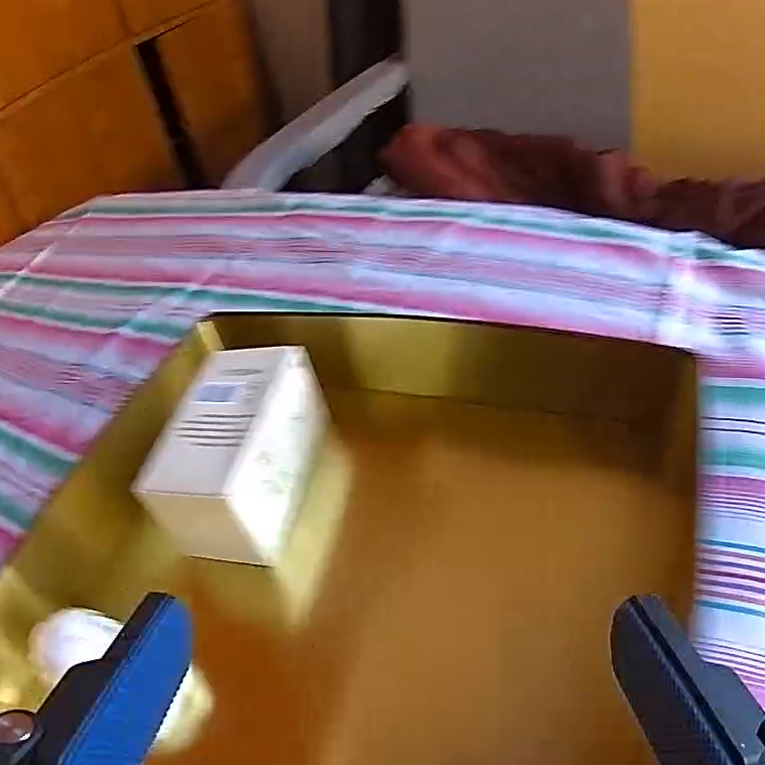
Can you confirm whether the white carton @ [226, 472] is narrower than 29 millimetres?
Nope
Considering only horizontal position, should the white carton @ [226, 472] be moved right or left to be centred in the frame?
Right
